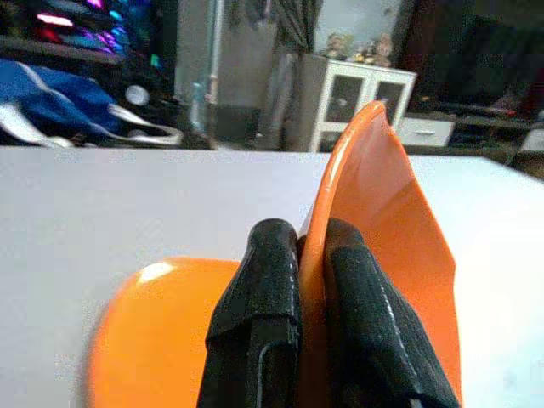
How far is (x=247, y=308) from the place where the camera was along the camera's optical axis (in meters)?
0.06

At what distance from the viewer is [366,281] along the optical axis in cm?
6.5

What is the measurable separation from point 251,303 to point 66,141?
2.441ft

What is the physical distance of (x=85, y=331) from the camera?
26.8cm

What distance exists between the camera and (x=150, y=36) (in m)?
1.02

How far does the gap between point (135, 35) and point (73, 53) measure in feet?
0.65

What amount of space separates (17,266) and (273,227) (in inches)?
13.63

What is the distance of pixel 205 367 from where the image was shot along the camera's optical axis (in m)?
0.06

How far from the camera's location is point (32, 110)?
2.271 feet

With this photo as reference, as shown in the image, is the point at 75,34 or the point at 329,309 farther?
the point at 75,34

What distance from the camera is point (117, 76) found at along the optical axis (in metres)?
0.89

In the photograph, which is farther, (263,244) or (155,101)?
(155,101)

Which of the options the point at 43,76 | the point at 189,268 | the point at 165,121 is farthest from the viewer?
the point at 165,121

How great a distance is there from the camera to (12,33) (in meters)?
0.93

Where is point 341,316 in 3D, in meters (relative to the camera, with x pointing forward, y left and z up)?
(0.063, -0.012, -0.021)

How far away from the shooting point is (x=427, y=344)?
0.198ft

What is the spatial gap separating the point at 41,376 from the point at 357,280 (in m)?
0.26

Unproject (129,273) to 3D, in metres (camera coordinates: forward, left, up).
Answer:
(0.335, 0.142, -0.068)

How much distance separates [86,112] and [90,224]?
489mm

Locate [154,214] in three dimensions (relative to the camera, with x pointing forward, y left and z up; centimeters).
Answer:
(44.2, 15.5, -1.5)

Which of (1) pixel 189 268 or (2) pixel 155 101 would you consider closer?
(1) pixel 189 268

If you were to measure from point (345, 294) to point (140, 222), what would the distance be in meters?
0.40

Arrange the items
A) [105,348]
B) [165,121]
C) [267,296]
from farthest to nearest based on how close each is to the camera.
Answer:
[165,121]
[105,348]
[267,296]
